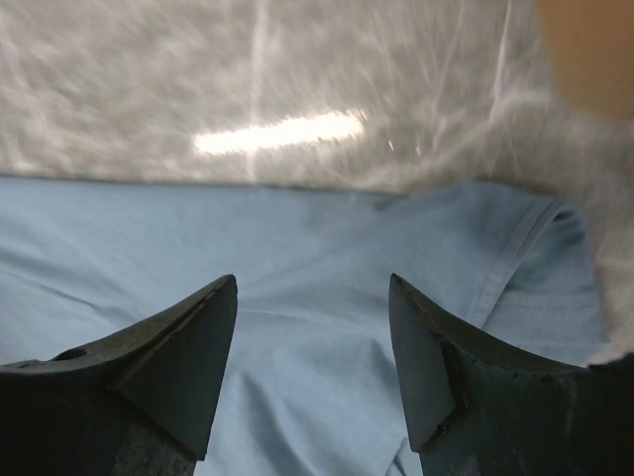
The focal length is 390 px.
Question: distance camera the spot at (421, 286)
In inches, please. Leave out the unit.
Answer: 8

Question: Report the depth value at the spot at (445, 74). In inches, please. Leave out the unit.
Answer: 7

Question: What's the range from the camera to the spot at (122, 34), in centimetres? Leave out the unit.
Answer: 22

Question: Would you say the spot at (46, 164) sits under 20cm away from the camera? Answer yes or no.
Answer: No.

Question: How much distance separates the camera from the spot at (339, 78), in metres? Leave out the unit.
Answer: 0.19

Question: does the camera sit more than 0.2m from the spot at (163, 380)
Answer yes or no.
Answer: No.

